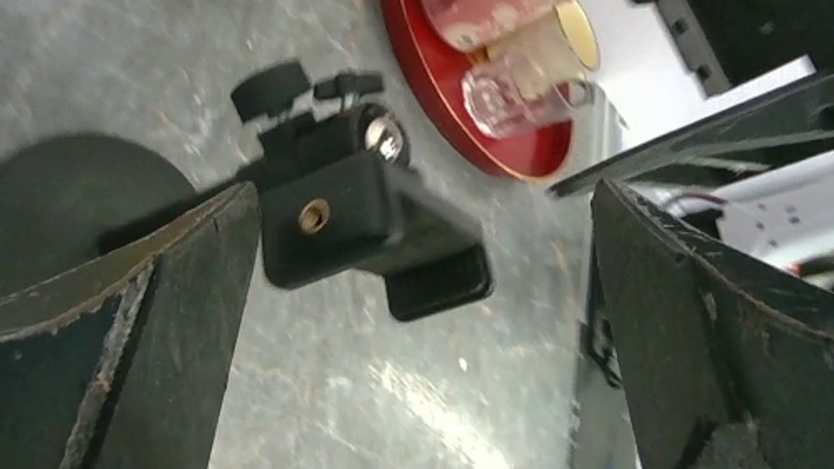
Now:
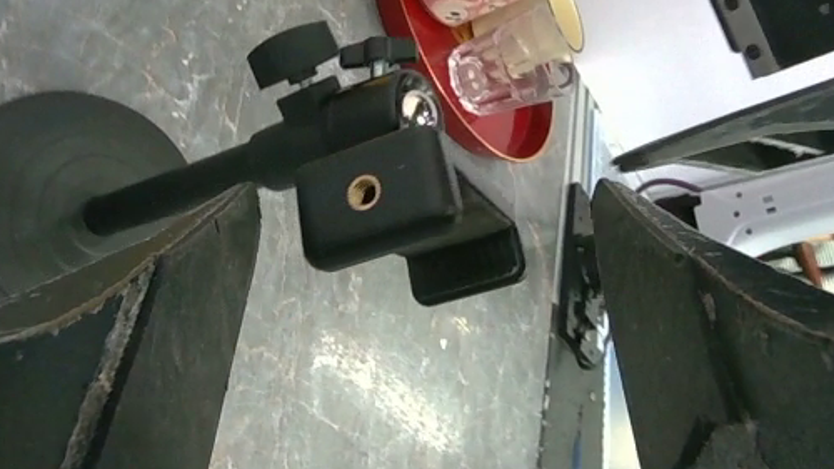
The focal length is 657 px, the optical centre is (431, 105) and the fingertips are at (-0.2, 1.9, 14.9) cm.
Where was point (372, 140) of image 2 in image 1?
[323, 168]
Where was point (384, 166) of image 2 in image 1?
[332, 191]
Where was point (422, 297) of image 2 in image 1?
[399, 314]
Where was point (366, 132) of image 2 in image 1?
[324, 161]
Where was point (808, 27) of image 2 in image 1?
[754, 46]
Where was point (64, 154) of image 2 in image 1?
[80, 191]
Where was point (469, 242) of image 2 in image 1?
[440, 261]
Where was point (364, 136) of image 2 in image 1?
[319, 164]
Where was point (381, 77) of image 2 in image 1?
[350, 108]
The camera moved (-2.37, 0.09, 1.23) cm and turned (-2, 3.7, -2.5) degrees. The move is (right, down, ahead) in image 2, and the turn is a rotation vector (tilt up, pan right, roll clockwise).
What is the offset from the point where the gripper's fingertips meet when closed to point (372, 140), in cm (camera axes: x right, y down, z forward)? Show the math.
Same point in image 1: (323, 168)
Lens distortion: small
Corrected for the turn = (323, 168) rotated by (2, -3.7, 2.5) degrees = (277, 140)
Shift in x = 277 - 372 = -95 px
Pixels from centre = 277 - 431 = -154 px
Depth = (focal length * move right - pixels from centre * move ahead) / shift = (657 * (-2.37) - (-154) * 1.23) / (-95) = (-1557.09 - (-189.42)) / (-95) = -1367.67 / (-95) = 14.4 cm
Right of the camera = (x - centre x) * depth / focal length = (372 - 431) * 14.4 / 657 = -1.3 cm
Down from the camera = (y - centre y) * depth / focal length = (140 - 105) * 14.4 / 657 = 0.8 cm
From the fingertips = (right, down, depth) - fingertips = (-1.3, 0.8, 14.4) - (-0.2, 1.9, 14.9) = (-1.1, -1.1, -0.5) cm
Is that point where the fingertips would close? maybe
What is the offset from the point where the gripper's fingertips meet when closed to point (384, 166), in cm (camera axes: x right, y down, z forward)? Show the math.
Same point in image 1: (332, 191)
Lens distortion: small
Corrected for the turn = (332, 191) rotated by (2, -3.7, 2.5) degrees = (285, 163)
Shift in x = 285 - 384 = -99 px
Pixels from centre = 285 - 431 = -146 px
Depth = (focal length * move right - pixels from centre * move ahead) / shift = (657 * (-2.37) - (-146) * 1.23) / (-99) = (-1557.09 - (-179.58)) / (-99) = -1377.51 / (-99) = 13.9 cm
Right of the camera = (x - centre x) * depth / focal length = (384 - 431) * 13.9 / 657 = -1.0 cm
Down from the camera = (y - centre y) * depth / focal length = (166 - 105) * 13.9 / 657 = 1.3 cm
From the fingertips = (right, down, depth) - fingertips = (-1.0, 1.3, 13.9) - (-0.2, 1.9, 14.9) = (-0.8, -0.6, -1.0) cm
Is that point where the fingertips would close? maybe
